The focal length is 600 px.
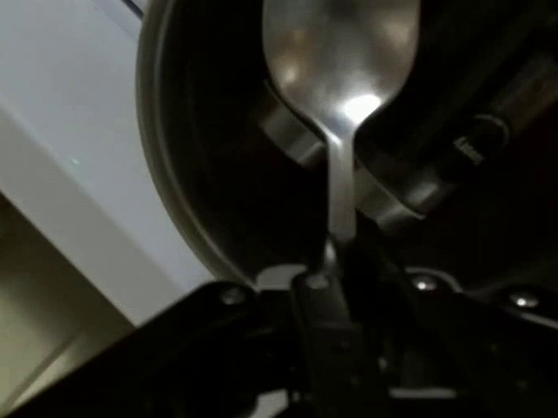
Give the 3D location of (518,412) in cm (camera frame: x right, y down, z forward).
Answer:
(3.2, 2.8, 8.6)

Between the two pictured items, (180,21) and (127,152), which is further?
(127,152)

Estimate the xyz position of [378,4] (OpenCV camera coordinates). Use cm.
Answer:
(2.7, -5.6, 16.5)

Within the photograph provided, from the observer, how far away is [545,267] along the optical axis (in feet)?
0.700

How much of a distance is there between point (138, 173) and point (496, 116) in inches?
5.64

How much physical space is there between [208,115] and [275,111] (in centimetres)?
2.6

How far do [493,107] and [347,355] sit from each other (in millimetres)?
155

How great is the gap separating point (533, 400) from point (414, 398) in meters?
0.017

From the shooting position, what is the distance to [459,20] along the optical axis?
7.84 inches

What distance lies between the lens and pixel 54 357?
0.948ft

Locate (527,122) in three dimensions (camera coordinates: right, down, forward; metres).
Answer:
(0.089, -0.031, 0.225)

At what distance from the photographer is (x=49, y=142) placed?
0.775ft

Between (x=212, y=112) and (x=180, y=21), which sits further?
(x=212, y=112)

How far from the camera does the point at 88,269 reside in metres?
0.248

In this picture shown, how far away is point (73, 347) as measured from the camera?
30.1 centimetres

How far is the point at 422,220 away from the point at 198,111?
0.328 feet

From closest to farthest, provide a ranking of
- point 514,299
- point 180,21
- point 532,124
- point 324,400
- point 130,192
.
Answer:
point 324,400 → point 514,299 → point 180,21 → point 532,124 → point 130,192

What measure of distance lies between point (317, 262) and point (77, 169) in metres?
0.135

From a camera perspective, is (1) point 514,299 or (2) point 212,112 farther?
(2) point 212,112

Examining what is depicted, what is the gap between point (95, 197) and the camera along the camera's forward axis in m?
0.237

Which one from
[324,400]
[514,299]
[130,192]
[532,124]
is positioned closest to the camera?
[324,400]

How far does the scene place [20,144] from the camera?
0.772 ft

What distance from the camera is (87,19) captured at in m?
0.288
